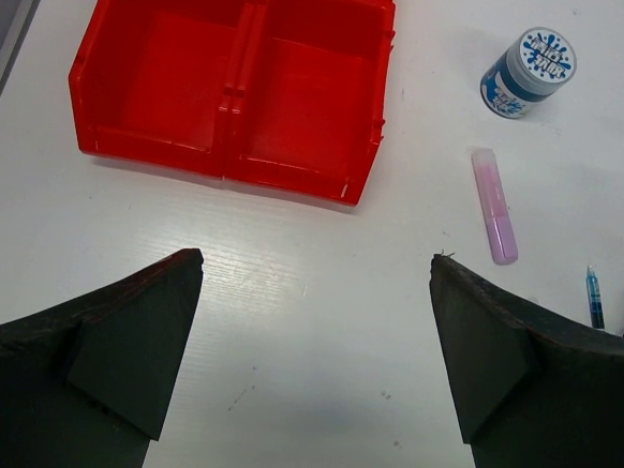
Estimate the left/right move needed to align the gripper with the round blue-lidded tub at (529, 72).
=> 190 mm right
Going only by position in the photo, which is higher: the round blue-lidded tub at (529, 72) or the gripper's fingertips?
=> the round blue-lidded tub at (529, 72)
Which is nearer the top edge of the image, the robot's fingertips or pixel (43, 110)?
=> pixel (43, 110)
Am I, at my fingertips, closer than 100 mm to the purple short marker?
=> no
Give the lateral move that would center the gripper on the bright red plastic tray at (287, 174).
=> 31 mm left
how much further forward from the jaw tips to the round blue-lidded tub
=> approx. 271 mm
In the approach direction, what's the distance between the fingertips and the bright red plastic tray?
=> approx. 172 mm
